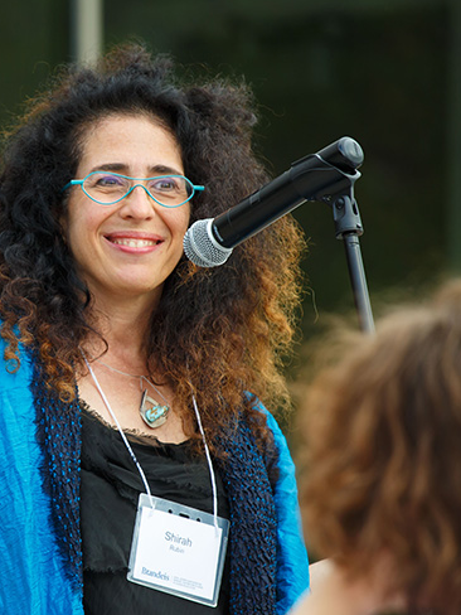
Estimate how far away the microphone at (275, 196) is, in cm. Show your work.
Edge pixels: (187, 256), (362, 150)
Physical size across the view ≈ 19.6 cm
Apparent size = √((362 - 187)² + (256 - 150)²) = 205 px
Focal length ≈ 4370 px
Distance from the camera = focal length · physical size / apparent size = 4370 · 19.6 / 205 = 417.8 cm
